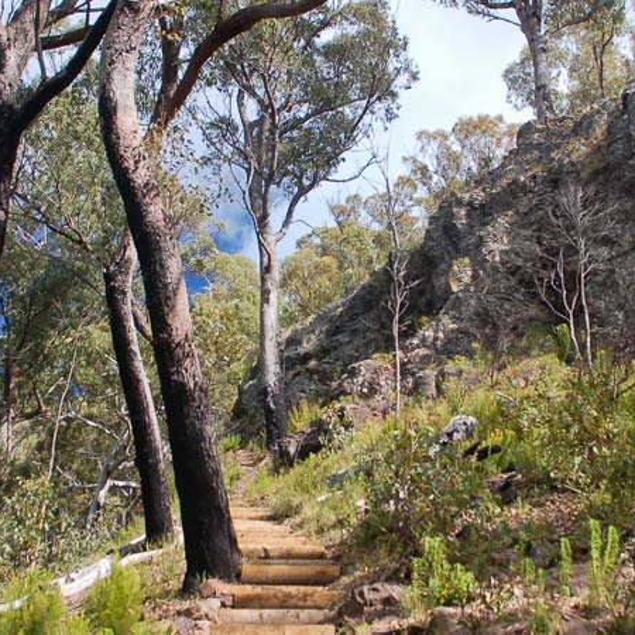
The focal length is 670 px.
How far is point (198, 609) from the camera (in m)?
4.570
